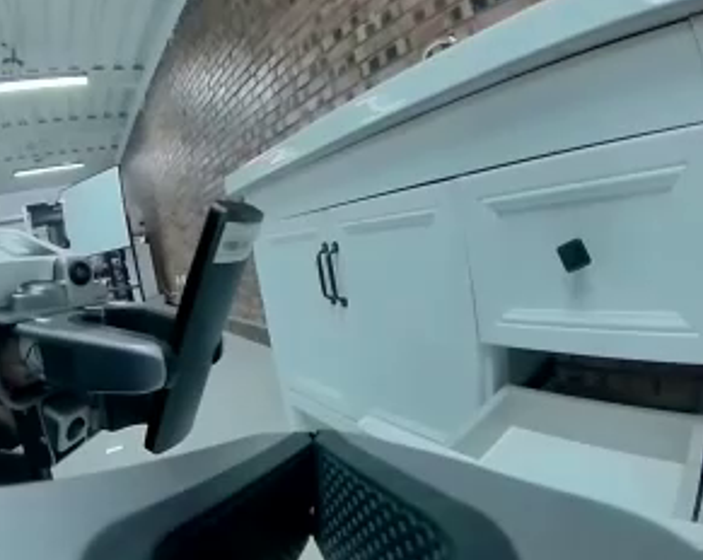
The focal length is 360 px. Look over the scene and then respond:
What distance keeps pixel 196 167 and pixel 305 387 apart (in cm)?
223.4

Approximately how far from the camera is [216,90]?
2.012 m

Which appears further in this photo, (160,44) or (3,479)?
(160,44)

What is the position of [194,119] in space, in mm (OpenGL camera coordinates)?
(-1148, 1188, -2391)

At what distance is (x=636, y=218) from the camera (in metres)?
0.309

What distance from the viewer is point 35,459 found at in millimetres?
179

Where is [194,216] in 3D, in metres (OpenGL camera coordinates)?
(-1.250, 0.507, -2.715)

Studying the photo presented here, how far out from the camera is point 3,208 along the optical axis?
12.313 ft

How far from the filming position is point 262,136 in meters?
1.711

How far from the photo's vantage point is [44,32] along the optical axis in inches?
88.87

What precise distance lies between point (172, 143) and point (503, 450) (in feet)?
11.045

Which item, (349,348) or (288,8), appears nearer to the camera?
(349,348)

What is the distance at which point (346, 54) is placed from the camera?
115.5cm

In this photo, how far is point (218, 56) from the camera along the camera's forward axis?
1.912 meters

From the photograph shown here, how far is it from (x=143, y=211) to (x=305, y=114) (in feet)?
10.604

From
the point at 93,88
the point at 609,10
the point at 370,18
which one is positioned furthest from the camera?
the point at 93,88

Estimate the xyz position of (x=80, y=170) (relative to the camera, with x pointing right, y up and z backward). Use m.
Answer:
(-3.763, 1.514, -4.157)

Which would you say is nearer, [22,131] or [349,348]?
[349,348]

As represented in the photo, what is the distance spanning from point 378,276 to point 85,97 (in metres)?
4.606

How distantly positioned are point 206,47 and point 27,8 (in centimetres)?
190.6

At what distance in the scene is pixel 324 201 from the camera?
2.173 ft

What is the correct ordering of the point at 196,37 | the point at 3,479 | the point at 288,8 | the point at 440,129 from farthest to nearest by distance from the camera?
1. the point at 196,37
2. the point at 288,8
3. the point at 440,129
4. the point at 3,479

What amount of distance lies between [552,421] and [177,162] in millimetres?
3215
